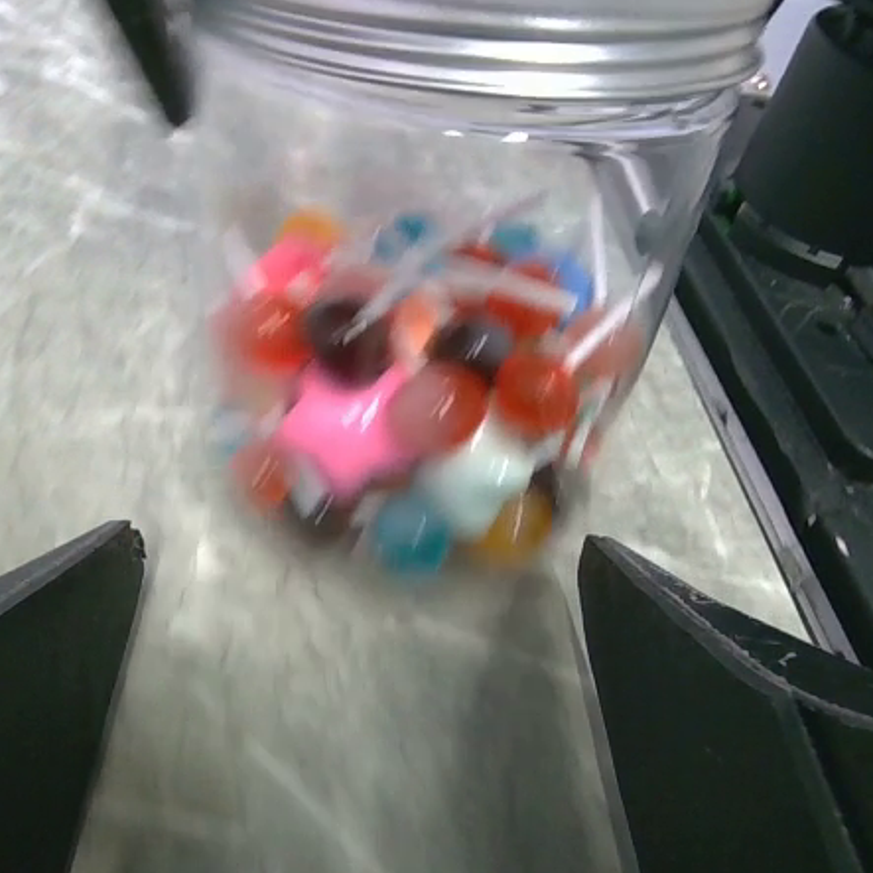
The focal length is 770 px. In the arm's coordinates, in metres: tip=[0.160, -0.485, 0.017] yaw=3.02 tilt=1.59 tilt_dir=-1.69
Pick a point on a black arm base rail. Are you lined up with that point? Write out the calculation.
Black arm base rail: pixel (868, 434)
Where the gripper would land if it went straight down: (360, 550)
Gap right in the image ≈ 0.128 m
Gap up in the image ≈ 0.050 m
Image right, in the arm's axes = (cos(yaw), sin(yaw)) = (cos(3.02), sin(3.02)) = (-0.993, 0.121)
Image up, in the arm's axes = (-sin(yaw), cos(yaw)) = (-0.121, -0.993)
Move = gap right × image right + gap up × image up = 0.128 × (-0.993, 0.121) + 0.050 × (-0.121, -0.993) = (-0.133, -0.034) m
New position = tip + move = (0.160, -0.485) + (-0.133, -0.034) = (0.027, -0.519) m
Length of the move = √((-0.133)² + (-0.034)²) = 0.137 m
Lined up (within 0.02 m)? 0.137 ≥ 0.02, so no
